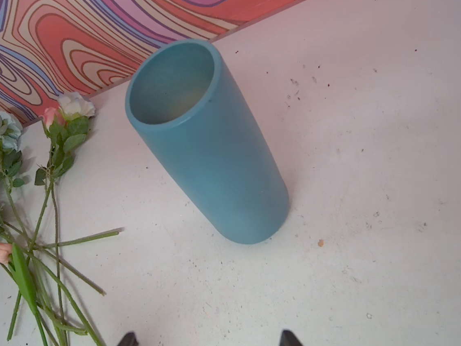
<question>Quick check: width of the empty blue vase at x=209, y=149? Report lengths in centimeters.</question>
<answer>7.6</answer>
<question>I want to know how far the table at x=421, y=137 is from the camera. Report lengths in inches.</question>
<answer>12.2</answer>
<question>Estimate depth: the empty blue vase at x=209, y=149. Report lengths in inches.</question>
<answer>7.3</answer>
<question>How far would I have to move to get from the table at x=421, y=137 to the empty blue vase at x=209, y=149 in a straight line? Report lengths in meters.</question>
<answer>0.273</answer>
